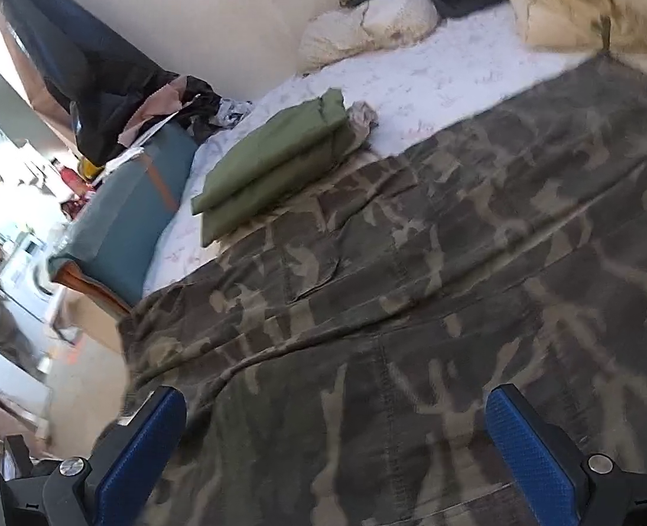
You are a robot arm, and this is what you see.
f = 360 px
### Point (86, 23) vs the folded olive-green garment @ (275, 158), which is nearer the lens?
folded olive-green garment @ (275, 158)

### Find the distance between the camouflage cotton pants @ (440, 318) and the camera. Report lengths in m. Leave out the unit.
0.312

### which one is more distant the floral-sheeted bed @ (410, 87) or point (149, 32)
point (149, 32)

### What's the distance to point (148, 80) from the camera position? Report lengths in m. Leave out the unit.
1.075

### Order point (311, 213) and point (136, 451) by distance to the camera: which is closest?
point (136, 451)

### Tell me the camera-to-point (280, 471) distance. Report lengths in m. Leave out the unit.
0.287

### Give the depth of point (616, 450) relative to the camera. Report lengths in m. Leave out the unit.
0.157

